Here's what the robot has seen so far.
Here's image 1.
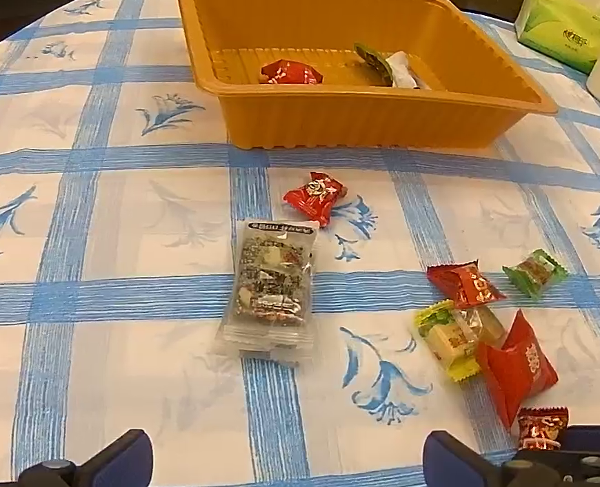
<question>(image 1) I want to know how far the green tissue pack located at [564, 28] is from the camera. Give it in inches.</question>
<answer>approx. 23 inches</answer>
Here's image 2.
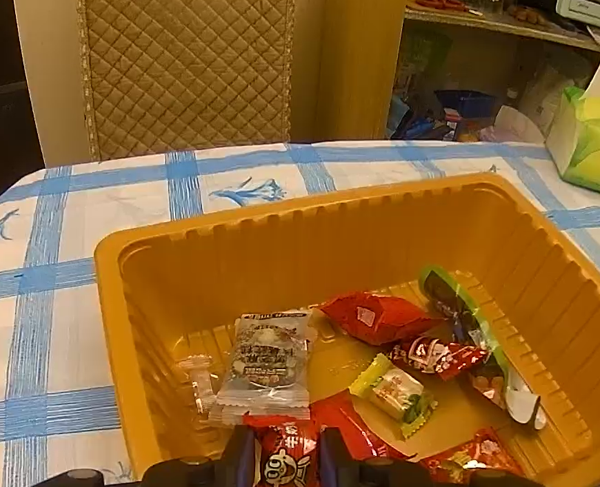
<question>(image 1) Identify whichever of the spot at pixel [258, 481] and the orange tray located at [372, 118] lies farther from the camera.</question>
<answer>the orange tray located at [372, 118]</answer>
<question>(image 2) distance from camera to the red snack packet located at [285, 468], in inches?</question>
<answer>approx. 5 inches</answer>
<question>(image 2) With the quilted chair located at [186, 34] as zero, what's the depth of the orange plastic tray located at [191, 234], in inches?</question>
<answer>approx. -26 inches</answer>
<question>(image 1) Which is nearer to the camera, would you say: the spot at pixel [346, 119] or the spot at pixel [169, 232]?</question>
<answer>the spot at pixel [169, 232]</answer>
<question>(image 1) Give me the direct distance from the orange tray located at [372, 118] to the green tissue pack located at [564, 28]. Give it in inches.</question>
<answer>approx. 17 inches</answer>
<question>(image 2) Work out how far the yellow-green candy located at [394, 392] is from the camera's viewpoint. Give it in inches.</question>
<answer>approx. 10 inches</answer>
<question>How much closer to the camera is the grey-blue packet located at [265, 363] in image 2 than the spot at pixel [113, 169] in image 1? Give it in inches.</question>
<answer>3 inches</answer>
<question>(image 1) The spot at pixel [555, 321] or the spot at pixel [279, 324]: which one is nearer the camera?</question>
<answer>the spot at pixel [279, 324]</answer>
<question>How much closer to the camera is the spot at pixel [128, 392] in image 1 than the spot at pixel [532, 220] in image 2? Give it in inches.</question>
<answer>3 inches</answer>
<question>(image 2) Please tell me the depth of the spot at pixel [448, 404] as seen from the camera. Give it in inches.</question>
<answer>approx. 11 inches</answer>
